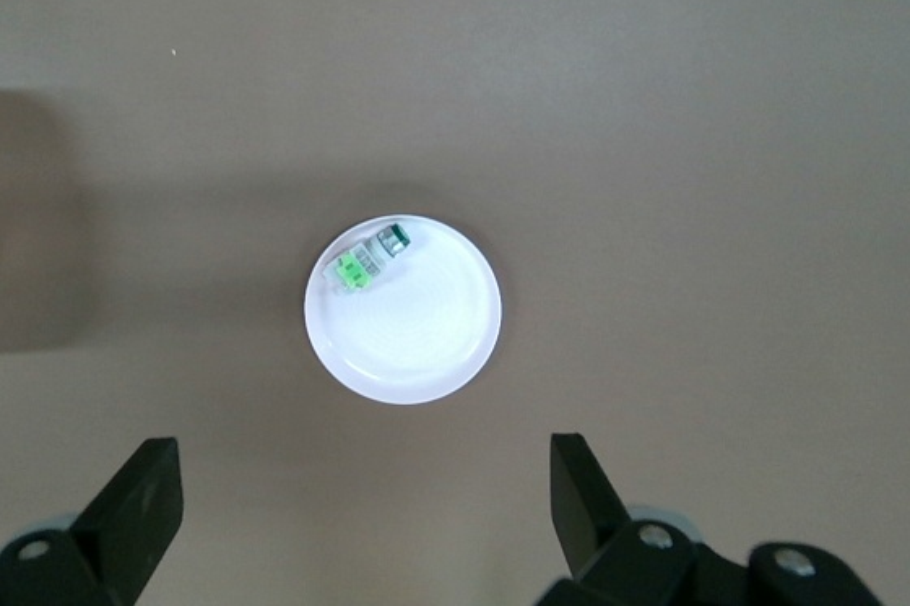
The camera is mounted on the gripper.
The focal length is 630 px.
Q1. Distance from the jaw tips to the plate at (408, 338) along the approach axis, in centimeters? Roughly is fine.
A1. Looks like 44cm.

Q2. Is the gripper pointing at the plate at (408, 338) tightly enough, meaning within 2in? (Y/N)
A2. N

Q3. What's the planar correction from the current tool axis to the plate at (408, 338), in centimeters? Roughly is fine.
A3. The gripper should go 2cm to the right and 11cm down.

